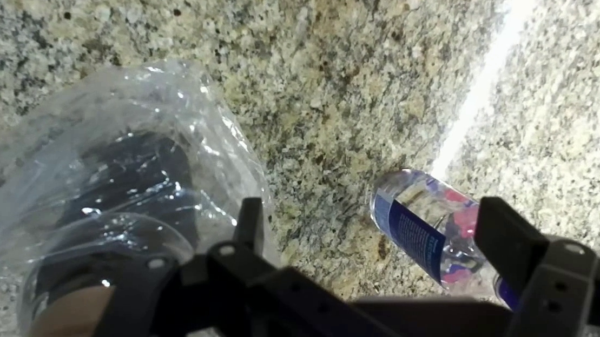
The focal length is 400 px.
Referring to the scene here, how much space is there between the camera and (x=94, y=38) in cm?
28.8

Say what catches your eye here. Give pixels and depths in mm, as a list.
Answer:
- bottle (417, 234): 311 mm

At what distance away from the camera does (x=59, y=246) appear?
161 millimetres

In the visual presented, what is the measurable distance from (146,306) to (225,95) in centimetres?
25.5

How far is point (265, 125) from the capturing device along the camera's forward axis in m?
0.344

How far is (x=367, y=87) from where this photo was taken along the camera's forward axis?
361mm

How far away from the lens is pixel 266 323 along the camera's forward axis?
0.094 meters

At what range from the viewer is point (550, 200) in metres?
0.469

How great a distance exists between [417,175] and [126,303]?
32.2cm

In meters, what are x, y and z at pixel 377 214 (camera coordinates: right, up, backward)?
(0.073, -0.043, -0.373)

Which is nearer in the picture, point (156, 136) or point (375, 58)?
point (156, 136)

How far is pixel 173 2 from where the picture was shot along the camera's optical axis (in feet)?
0.972

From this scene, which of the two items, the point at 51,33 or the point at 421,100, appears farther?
the point at 421,100

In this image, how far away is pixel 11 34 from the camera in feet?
0.893

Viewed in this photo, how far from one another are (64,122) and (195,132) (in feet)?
0.311

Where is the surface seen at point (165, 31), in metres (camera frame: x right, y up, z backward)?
(-0.101, 0.104, -0.300)

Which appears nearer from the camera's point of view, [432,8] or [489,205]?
[489,205]

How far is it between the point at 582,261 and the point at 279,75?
0.872ft
